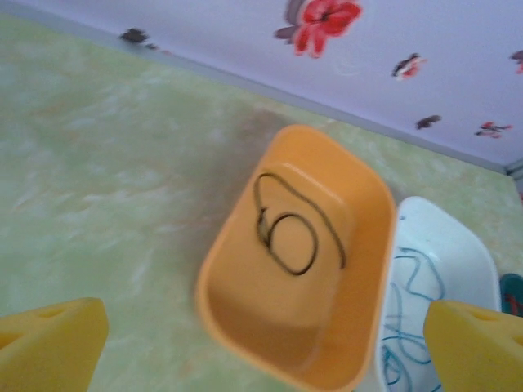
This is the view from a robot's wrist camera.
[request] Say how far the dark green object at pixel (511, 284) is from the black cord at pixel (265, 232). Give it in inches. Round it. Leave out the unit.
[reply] 13
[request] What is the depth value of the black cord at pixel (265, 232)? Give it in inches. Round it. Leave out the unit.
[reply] 14
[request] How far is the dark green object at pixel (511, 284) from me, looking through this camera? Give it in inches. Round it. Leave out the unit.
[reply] 16
